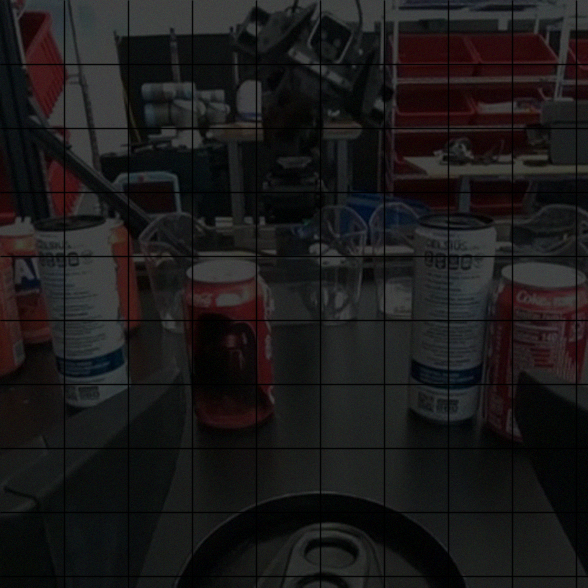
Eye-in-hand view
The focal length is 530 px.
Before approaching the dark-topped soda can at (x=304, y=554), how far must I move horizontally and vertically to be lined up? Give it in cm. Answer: 1.0 cm to the left, 3.0 cm down
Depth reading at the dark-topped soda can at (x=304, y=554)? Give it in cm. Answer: Approximately 10.5 cm
